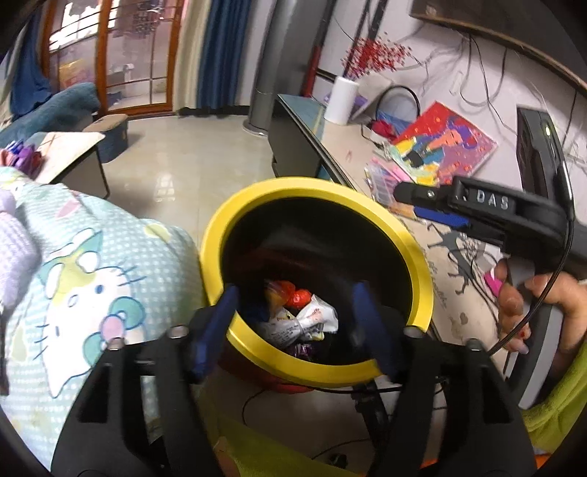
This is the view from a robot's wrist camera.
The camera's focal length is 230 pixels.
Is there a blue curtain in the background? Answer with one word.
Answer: Yes
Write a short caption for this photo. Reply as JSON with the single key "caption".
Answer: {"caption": "A hand-held gripper over a bin in a home"}
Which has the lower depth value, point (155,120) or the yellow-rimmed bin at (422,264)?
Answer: the yellow-rimmed bin at (422,264)
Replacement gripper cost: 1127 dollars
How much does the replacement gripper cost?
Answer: 1127 dollars
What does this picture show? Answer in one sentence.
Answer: A black hand-held gripper is held over a round bin with some rubbish inside, between a bed with a cartoon-print sheet and a cluttered cabinet.
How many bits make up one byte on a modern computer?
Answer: Eight bits
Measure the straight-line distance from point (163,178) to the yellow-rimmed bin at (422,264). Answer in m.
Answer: 1.207 m
